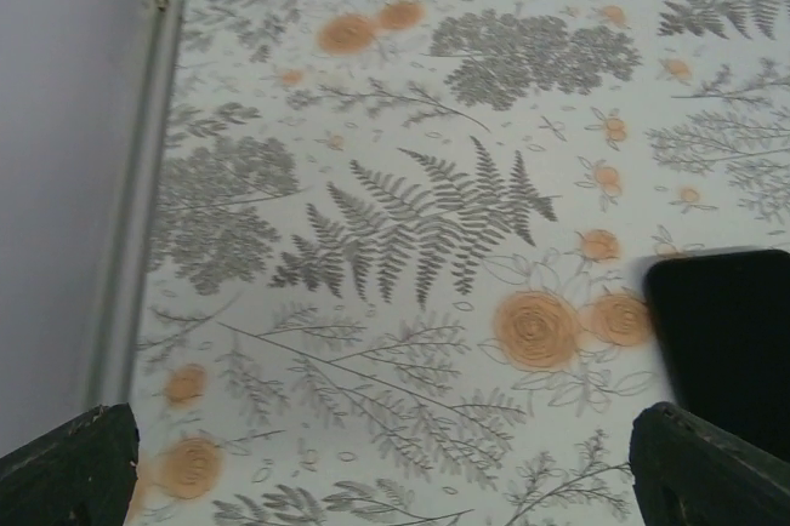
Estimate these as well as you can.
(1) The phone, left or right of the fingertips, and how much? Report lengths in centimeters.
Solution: right 16.4 cm
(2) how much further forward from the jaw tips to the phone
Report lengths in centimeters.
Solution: about 11.0 cm
